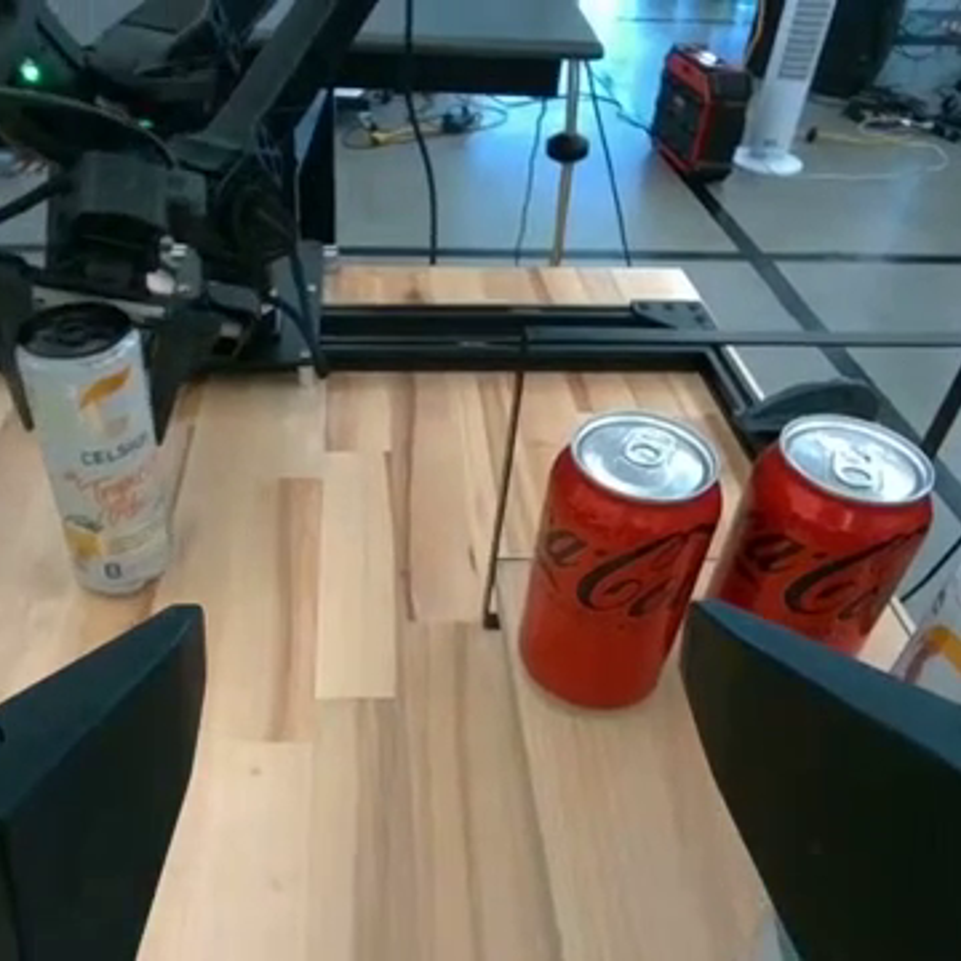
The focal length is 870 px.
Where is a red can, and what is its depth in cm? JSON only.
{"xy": [631, 495], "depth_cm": 30.6}
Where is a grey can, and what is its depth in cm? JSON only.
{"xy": [78, 345], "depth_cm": 40.9}
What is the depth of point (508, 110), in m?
3.842
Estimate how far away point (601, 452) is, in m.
0.323
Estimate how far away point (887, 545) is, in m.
0.310
